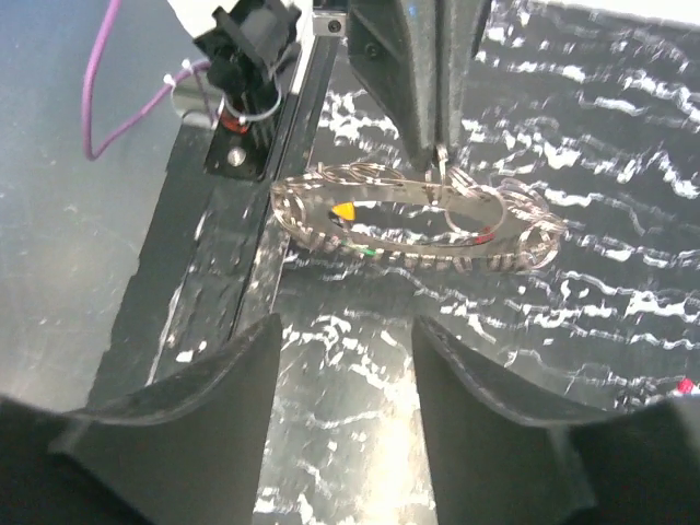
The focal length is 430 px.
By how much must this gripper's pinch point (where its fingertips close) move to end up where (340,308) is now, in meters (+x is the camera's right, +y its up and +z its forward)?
(-0.009, -0.024, 0.300)

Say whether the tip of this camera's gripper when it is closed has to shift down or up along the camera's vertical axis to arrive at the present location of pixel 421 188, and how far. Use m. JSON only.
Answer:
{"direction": "up", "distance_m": 0.047}

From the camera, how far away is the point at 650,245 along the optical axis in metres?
0.479

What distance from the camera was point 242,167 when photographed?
488 millimetres

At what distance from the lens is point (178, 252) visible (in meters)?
0.461

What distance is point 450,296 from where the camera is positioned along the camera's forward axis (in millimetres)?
457

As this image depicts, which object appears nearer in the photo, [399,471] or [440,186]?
[440,186]

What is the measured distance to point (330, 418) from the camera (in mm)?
420

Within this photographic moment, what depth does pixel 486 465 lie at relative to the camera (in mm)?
73

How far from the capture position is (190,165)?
0.490m

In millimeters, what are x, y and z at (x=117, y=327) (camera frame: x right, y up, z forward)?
(-240, -62, 438)

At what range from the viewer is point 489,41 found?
0.550 m

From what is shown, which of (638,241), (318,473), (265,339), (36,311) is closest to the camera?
(265,339)

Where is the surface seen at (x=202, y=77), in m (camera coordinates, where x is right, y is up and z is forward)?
(-0.181, 0.233, 0.522)

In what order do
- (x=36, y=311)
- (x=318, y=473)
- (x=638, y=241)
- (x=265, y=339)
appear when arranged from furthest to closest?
(x=638, y=241) → (x=36, y=311) → (x=318, y=473) → (x=265, y=339)

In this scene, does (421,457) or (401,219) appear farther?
(401,219)

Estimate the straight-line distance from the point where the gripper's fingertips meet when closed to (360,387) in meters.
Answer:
0.297

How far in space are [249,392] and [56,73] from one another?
0.598 m

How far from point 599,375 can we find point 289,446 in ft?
1.060

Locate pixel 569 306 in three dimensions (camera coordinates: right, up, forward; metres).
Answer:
(0.234, -0.043, 0.457)

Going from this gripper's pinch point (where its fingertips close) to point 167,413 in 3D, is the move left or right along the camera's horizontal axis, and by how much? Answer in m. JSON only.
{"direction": "left", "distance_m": 0.026}

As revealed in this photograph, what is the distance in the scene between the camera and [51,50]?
1.738 feet

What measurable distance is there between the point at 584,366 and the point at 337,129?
37.7cm

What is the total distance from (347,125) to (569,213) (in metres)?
0.277

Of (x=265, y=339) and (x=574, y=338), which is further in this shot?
(x=574, y=338)

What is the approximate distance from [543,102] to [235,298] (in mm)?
437

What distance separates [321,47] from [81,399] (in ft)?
1.590
